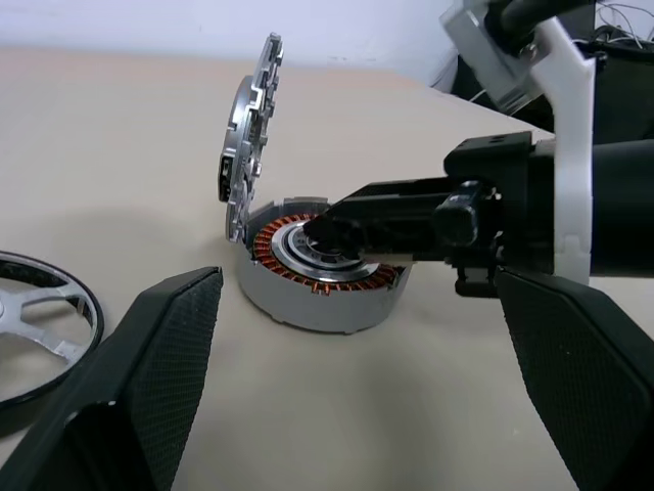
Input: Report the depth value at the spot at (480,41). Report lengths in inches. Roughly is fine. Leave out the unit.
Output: 5
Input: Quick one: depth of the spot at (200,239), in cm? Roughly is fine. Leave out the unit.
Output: 24
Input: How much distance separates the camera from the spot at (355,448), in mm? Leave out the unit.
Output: 142
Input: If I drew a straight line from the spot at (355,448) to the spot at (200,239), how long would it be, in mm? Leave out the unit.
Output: 151
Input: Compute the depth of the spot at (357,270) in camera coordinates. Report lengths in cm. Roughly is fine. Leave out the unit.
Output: 20
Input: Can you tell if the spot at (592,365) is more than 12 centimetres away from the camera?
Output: No.
